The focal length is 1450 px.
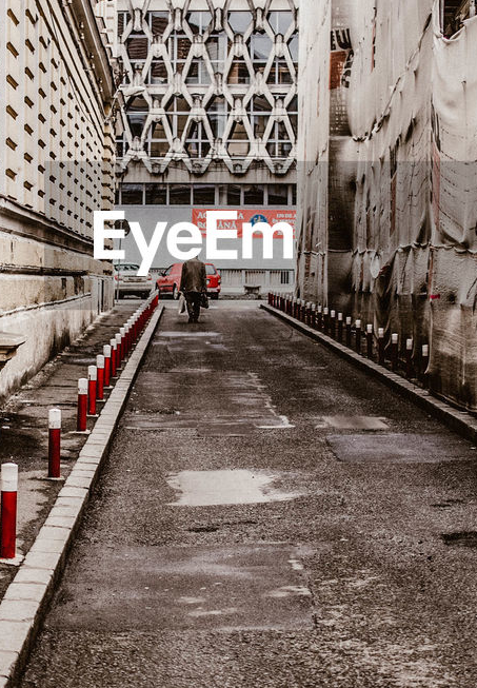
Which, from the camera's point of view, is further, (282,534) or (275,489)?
(275,489)

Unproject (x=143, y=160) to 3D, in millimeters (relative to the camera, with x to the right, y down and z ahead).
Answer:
(-4939, -9551, 75113)

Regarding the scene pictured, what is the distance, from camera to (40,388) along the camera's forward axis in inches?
707

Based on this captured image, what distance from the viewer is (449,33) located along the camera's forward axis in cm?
2257

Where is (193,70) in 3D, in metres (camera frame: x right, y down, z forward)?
(-2.38, -14.46, 75.84)

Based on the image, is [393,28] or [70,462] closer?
[70,462]

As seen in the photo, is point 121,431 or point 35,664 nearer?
point 35,664

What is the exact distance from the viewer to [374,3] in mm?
27471

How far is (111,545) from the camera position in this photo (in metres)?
9.17

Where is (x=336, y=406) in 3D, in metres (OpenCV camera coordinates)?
(1.18, 0.75, 17.73)

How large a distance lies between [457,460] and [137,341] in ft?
48.4

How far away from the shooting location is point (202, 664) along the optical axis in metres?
6.51

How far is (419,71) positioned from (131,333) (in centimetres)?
870

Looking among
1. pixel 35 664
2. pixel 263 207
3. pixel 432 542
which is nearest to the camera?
pixel 35 664

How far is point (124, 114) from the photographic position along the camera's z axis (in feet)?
237

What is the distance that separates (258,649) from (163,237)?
69146mm

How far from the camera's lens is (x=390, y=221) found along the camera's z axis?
24.1m

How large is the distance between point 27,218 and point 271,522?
10.5m

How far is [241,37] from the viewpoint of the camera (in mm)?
76117

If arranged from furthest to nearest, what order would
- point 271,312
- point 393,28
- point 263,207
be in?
point 263,207
point 271,312
point 393,28

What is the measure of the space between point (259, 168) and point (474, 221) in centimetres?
6130

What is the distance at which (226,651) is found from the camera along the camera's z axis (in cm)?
672

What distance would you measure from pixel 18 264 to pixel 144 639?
11803 mm
